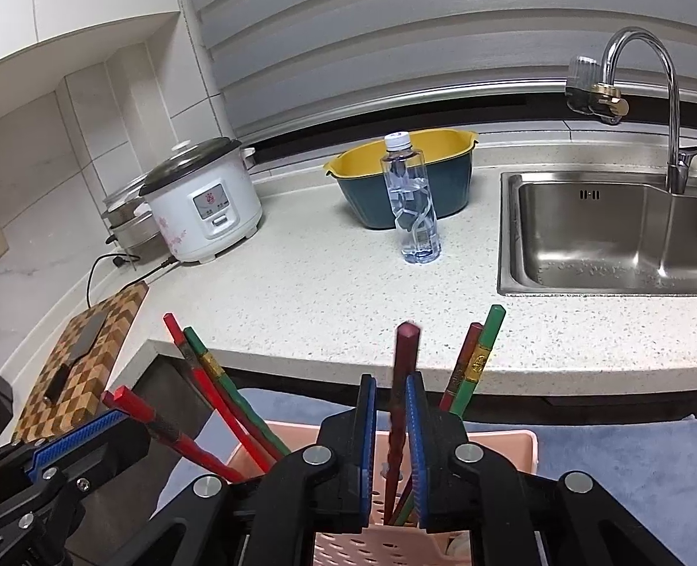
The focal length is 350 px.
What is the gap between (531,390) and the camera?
0.301m

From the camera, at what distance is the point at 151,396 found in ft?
1.831

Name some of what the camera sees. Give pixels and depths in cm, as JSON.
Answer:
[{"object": "dark red chopstick", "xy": [402, 371], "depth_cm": 12.1}]

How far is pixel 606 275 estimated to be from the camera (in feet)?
1.989

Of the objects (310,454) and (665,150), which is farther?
(665,150)

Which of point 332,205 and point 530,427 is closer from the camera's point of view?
point 530,427

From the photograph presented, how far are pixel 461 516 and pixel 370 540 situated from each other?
4.87 inches

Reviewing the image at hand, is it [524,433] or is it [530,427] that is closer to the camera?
[524,433]

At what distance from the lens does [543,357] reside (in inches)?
11.54

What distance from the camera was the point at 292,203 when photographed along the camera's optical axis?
0.872 m

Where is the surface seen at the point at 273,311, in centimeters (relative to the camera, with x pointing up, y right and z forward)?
(-4.0, -10.7, 49.8)

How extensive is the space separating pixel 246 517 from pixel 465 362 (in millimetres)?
125

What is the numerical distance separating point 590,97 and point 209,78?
3.152 feet

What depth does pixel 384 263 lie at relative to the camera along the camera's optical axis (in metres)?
0.516

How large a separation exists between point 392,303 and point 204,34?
38.10 inches

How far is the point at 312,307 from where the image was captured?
47.7 cm

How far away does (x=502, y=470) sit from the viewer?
0.220 feet

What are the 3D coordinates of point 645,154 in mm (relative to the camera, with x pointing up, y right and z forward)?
(300, 642, 540)
